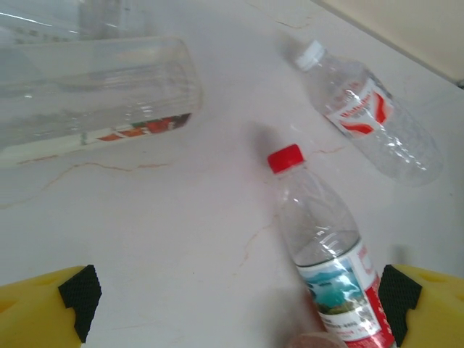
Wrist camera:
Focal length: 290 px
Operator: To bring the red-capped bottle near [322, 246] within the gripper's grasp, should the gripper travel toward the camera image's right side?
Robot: yes
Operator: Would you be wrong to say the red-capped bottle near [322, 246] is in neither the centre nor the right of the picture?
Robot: yes
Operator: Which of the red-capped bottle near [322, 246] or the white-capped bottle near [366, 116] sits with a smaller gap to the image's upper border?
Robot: the white-capped bottle
